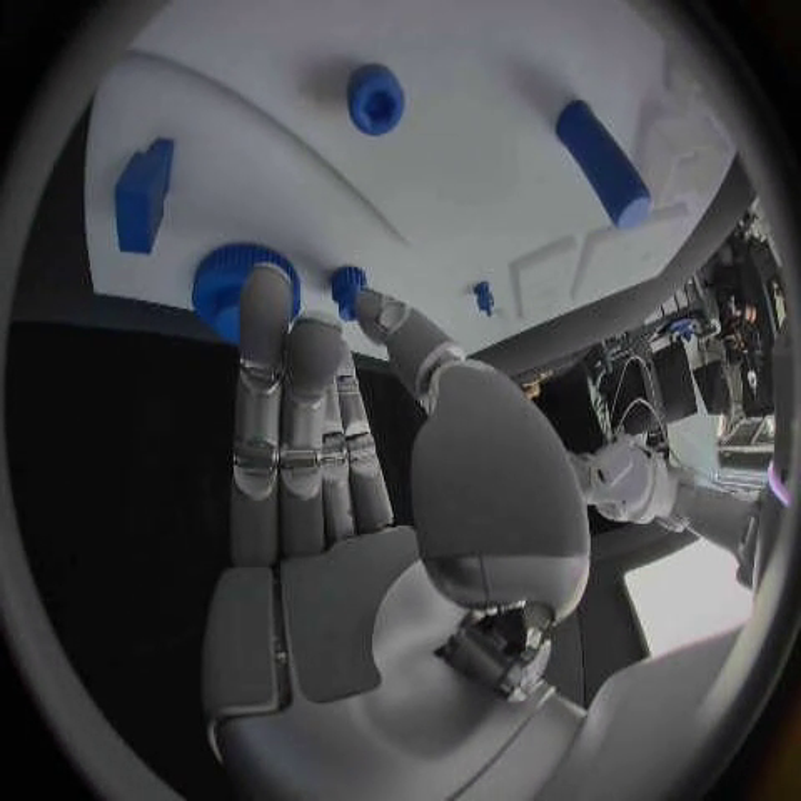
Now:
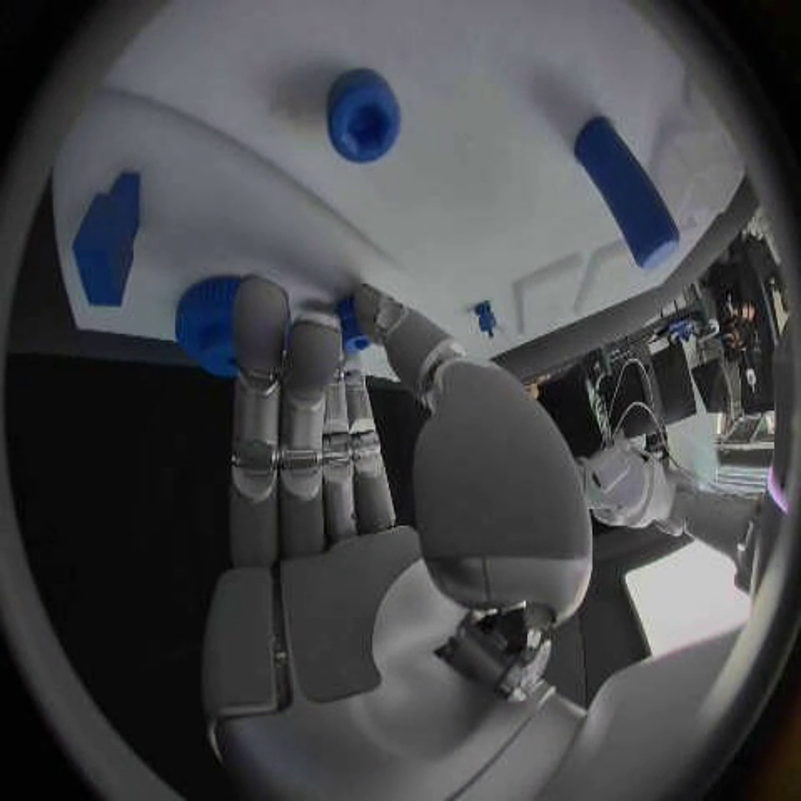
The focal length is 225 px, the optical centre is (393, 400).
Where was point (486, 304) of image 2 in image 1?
[484, 284]
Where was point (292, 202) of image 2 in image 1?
[309, 176]
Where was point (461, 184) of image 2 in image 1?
[457, 164]
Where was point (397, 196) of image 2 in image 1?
[402, 172]
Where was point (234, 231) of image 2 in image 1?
[255, 199]
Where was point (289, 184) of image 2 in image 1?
[307, 159]
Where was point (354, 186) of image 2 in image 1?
[365, 161]
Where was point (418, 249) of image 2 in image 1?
[419, 223]
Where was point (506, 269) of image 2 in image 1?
[502, 249]
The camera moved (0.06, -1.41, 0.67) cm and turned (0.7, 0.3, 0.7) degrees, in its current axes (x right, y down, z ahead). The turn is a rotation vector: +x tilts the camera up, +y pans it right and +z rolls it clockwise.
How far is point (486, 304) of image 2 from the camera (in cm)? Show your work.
Match in image 1: (484, 284)
Lens distortion: too large to triangulate
Estimated depth: about 15.1 cm
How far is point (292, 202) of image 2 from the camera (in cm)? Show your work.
Match in image 1: (309, 176)
Lens distortion: too large to triangulate
Estimated depth: about 5.9 cm
